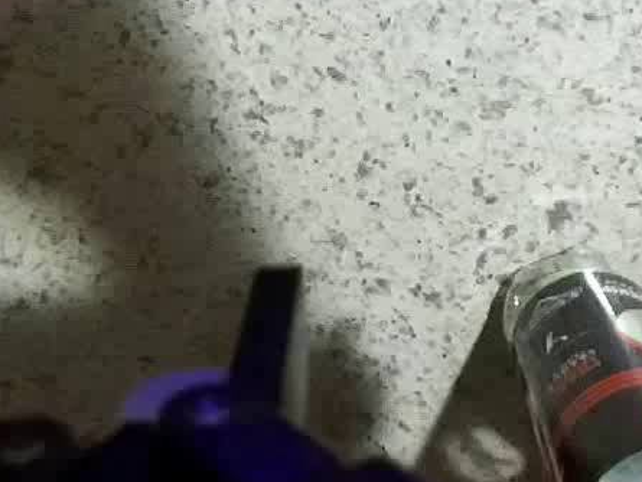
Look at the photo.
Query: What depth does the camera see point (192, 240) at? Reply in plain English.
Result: Point (192, 240) appears at a camera distance of 534 mm.
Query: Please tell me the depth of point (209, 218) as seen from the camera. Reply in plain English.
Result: Measured from the camera, point (209, 218) is 530 mm away.
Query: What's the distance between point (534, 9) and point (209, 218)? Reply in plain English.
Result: The segment joining point (534, 9) and point (209, 218) has a length of 188 mm.
